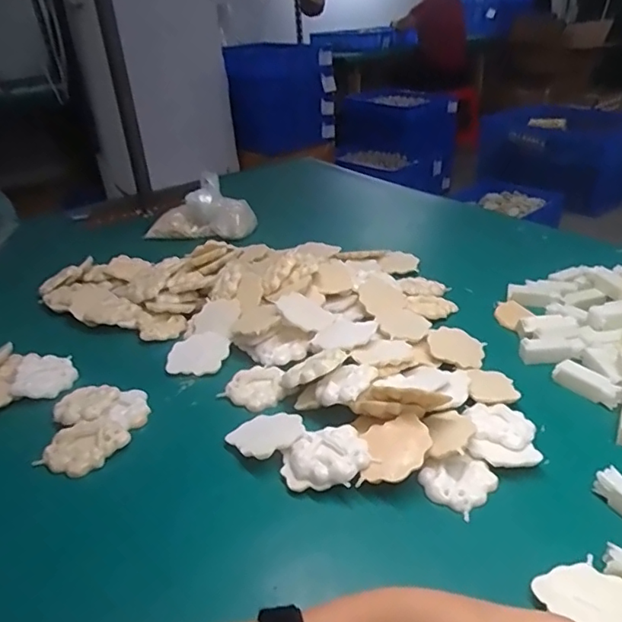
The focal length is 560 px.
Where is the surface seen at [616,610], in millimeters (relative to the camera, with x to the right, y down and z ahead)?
(179, 176, 324)

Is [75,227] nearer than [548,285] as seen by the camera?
No

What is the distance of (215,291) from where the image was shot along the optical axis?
0.699 meters

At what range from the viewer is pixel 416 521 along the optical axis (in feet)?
1.358

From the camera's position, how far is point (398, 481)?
422 mm

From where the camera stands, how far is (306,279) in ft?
2.221

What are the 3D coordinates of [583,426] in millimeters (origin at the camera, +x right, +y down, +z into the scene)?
(238, 101, 485)

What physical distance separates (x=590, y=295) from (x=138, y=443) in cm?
52.5

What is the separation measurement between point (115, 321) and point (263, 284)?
0.182 metres

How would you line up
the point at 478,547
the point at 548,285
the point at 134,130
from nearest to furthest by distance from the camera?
the point at 478,547 → the point at 548,285 → the point at 134,130

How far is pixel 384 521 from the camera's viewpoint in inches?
16.42

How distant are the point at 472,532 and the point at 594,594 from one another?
3.44 inches

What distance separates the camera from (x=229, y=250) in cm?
75.7

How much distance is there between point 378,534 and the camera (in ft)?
1.356

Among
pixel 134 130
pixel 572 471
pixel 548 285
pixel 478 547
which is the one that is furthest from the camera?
pixel 134 130

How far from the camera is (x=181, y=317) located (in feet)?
2.233

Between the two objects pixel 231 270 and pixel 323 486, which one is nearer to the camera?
pixel 323 486

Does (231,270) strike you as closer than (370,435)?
No

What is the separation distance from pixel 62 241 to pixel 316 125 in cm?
190.1

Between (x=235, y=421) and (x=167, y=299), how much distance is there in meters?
0.232

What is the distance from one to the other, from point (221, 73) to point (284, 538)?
2.366 m

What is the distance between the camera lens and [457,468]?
446 millimetres

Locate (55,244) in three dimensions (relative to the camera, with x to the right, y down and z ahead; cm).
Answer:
(-49.4, -12.8, 110.0)
